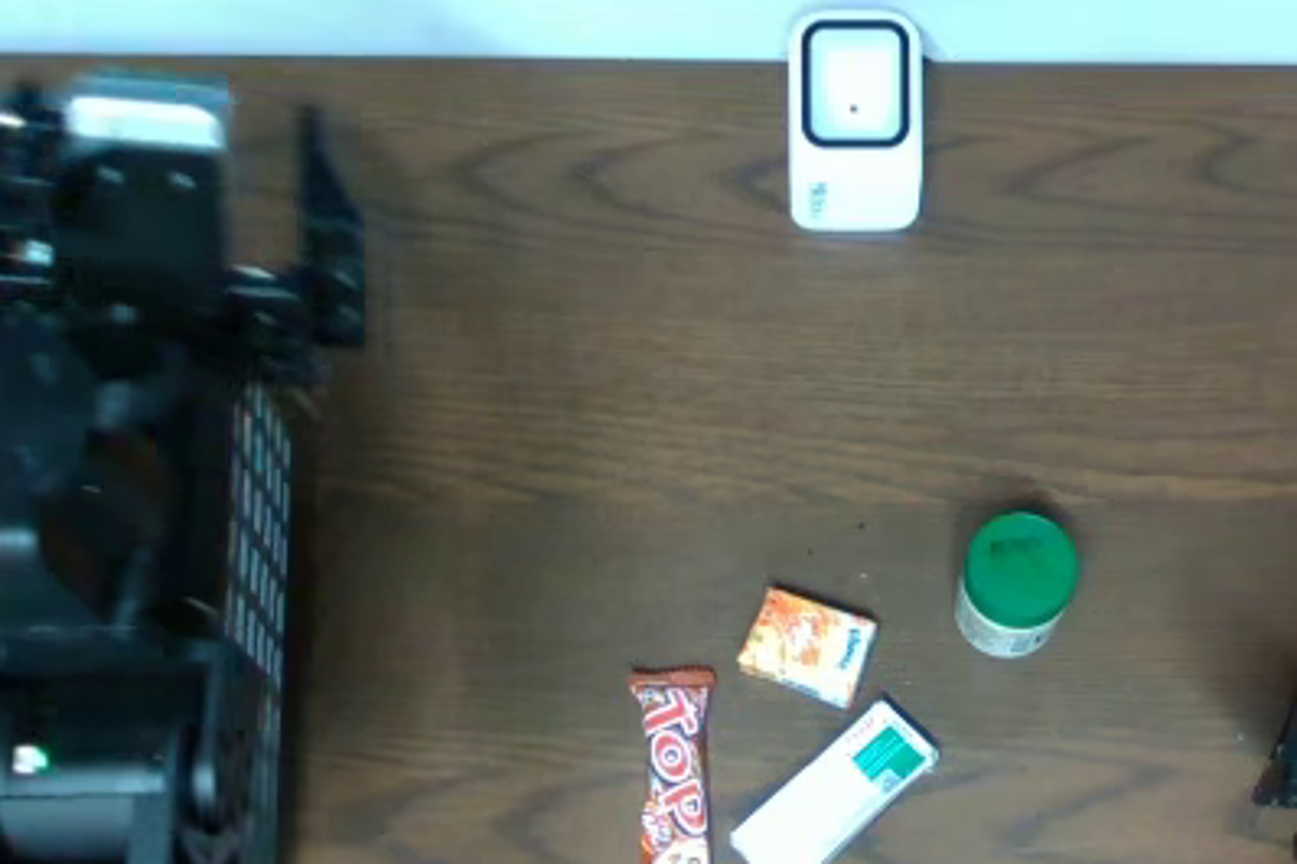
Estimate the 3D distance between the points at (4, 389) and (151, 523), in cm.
5.6
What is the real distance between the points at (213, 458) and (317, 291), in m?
0.081
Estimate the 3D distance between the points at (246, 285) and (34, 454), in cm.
12.4
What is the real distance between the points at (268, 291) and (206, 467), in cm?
6.3
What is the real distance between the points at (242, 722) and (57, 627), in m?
0.068
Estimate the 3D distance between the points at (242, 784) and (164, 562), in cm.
7.4
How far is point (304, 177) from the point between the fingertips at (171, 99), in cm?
7.2
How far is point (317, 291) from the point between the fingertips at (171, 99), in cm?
9.5
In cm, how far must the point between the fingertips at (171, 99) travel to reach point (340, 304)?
9.9
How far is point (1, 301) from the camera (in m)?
0.487
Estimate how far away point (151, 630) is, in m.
0.439
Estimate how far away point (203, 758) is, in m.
0.446
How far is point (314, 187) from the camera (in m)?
0.519
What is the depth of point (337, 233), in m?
0.512
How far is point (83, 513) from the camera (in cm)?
40.6
